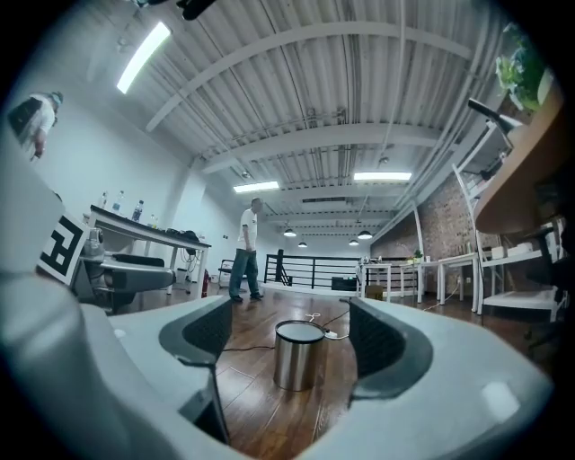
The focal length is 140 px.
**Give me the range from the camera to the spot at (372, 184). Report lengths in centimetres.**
~327.9cm

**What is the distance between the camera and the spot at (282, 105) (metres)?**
~1.682m

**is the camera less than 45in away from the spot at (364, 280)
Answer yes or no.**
no

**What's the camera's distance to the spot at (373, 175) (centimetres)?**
~223.1cm

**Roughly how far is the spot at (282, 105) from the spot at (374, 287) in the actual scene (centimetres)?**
~382.8cm

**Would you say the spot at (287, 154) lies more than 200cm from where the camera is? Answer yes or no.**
yes

